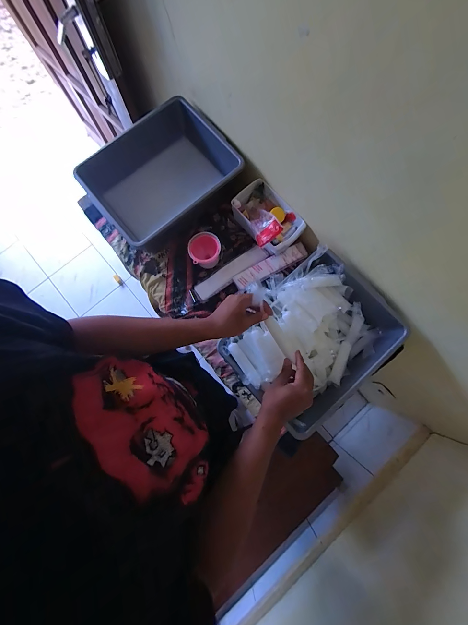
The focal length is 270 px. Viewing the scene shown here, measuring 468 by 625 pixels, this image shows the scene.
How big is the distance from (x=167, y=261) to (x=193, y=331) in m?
0.37

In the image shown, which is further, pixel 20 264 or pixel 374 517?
pixel 20 264

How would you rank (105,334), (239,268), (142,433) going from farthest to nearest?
(239,268) → (105,334) → (142,433)

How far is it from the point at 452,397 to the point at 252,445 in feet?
2.37

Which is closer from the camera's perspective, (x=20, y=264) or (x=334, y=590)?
(x=334, y=590)

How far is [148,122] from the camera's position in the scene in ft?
2.48

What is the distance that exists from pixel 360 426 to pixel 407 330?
0.78 meters

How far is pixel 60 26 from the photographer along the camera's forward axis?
0.67 metres

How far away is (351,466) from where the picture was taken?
1083mm

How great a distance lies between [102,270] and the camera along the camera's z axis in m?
1.48

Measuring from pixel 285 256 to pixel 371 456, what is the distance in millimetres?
867

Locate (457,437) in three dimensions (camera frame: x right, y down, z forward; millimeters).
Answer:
(731, 407, 877)

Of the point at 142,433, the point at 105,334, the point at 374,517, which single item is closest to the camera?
the point at 142,433

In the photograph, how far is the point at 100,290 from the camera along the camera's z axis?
1451mm

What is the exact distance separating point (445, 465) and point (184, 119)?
1347mm

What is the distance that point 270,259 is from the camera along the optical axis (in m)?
0.77

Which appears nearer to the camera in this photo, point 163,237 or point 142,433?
point 142,433

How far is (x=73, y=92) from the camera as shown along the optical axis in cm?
123.3

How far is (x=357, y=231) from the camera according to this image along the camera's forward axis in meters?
0.73

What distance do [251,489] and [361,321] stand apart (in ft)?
1.57

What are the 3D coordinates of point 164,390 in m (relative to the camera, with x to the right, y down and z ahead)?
(-0.103, 0.114, 0.396)

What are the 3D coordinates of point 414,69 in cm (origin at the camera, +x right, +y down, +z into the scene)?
(34.5, -46.6, 51.4)

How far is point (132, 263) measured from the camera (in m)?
0.80
